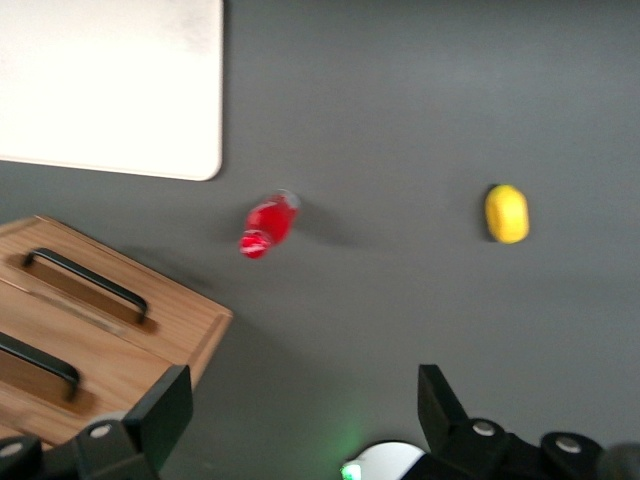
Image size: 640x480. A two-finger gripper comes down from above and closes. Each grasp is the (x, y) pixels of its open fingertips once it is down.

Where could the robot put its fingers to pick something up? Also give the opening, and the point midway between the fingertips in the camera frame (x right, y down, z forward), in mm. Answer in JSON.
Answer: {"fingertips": [[473, 210], [535, 209]], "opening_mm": 87, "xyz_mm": [255, -43, 543]}

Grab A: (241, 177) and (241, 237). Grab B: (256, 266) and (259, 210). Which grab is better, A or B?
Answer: B

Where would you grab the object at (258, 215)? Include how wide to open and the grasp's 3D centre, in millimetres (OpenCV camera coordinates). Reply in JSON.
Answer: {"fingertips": [[241, 221], [281, 245]], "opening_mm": 52, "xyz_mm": [-71, -8, 432]}

